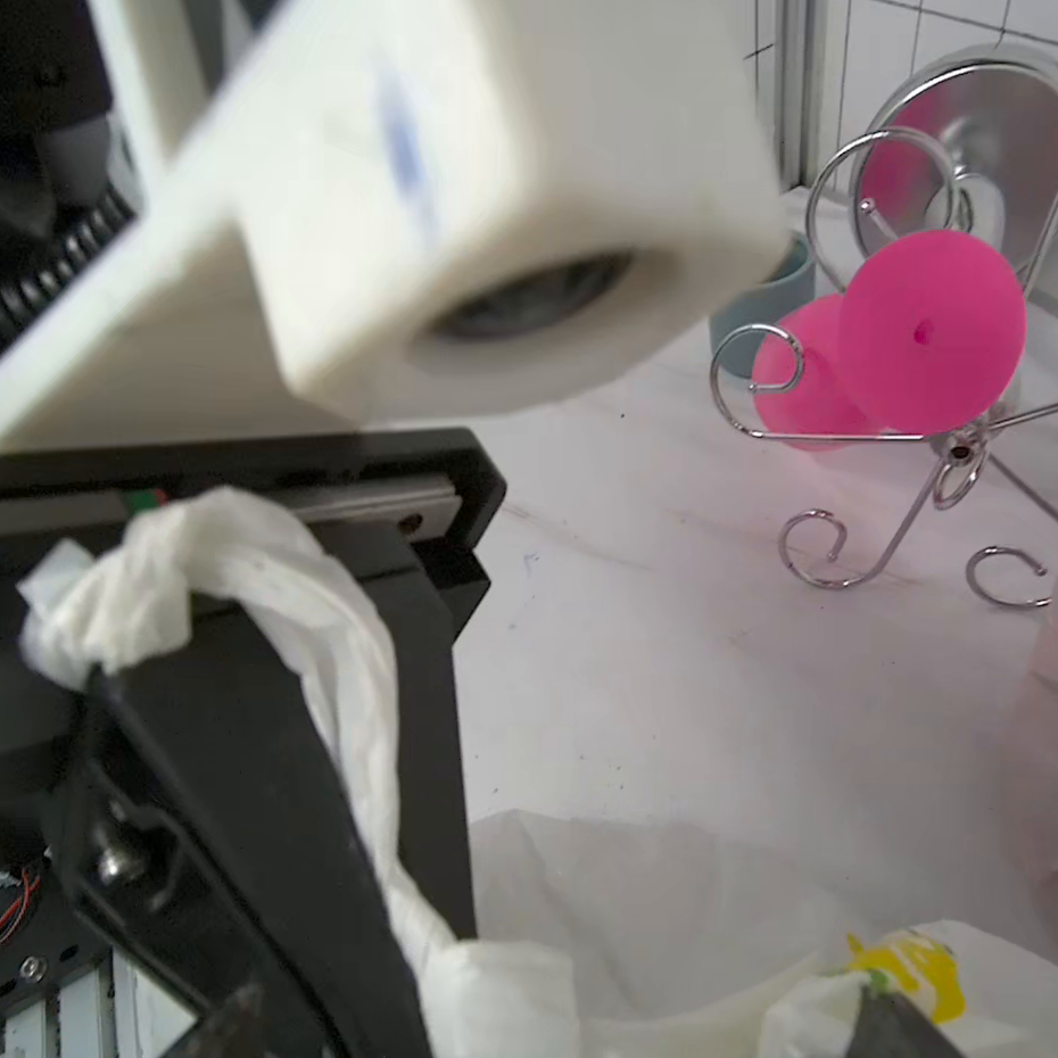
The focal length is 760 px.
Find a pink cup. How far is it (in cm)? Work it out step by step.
Pixel: (932, 325)
Edge pixels: (839, 316), (1023, 347)
Apparent size = sqrt((1023 - 839)^2 + (347 - 316)^2) = 187 px
True size: about 7.5 cm
Depth = focal length * true size / apparent size = 760 * 7.5 / 187 = 30.5 cm
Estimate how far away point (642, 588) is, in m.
0.49
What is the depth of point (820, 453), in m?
0.53
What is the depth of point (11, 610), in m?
0.08
